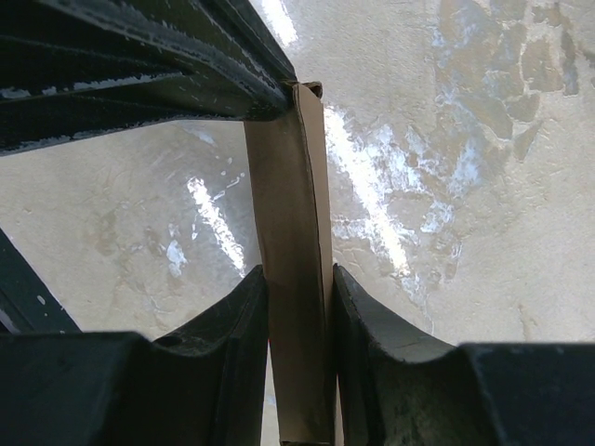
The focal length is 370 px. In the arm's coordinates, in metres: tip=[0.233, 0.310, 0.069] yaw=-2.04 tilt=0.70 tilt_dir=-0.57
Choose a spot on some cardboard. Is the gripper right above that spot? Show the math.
Cardboard: pixel (285, 146)
Spot straight below the gripper: (301, 272)
Gap right in the picture: about -0.007 m
Gap up in the picture: about 0.048 m
Picture right, in the arm's axes = (cos(yaw), sin(yaw)) = (cos(-2.04), sin(-2.04)) = (-0.452, -0.892)
Picture up, in the arm's axes = (-sin(yaw), cos(yaw)) = (0.892, -0.452)
Move = gap right * picture right + gap up * picture up = -0.007 * (-0.452, -0.892) + 0.048 * (0.892, -0.452) = (0.046, -0.015) m
New position = tip + move = (0.233, 0.310) + (0.046, -0.015) = (0.279, 0.295) m
Distance to move = sqrt(0.046^2 + (-0.015)^2) = 0.048 m
Lined up (within 0.02 m)? 0.048 >= 0.02, so no
